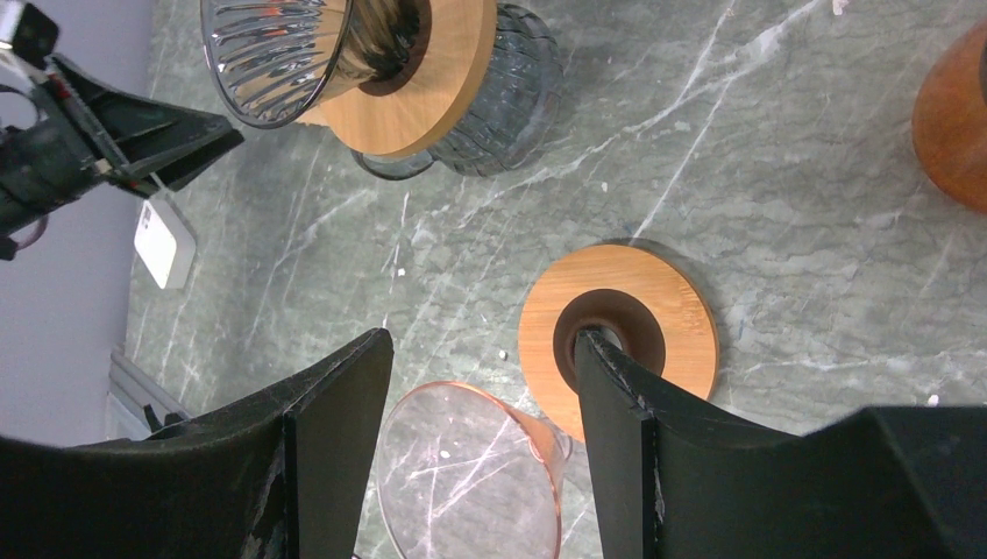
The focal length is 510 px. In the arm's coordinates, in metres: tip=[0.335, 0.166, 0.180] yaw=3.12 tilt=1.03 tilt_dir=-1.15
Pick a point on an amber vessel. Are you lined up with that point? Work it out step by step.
Amber vessel: at (951, 105)
Going straight down, the gripper lands at: (656, 314)
Gap right in the image ≈ 0.122 m
Gap up in the image ≈ 0.089 m
Image right, in the arm's axes = (cos(yaw), sin(yaw)) = (cos(3.12), sin(3.12)) = (-1.000, 0.022)
Image up, in the arm's axes = (-sin(yaw), cos(yaw)) = (-0.022, -1.000)
Move = gap right * image right + gap up * image up = 0.122 * (-1.000, 0.022) + 0.089 * (-0.022, -1.000) = (-0.124, -0.086) m
Target = tip + move = (0.335, 0.166) + (-0.124, -0.086) = (0.211, 0.080) m
Distance to move = sqrt((-0.124)^2 + (-0.086)^2) = 0.151 m
Lined up (within 0.02 m)? 0.151 >= 0.02, so no
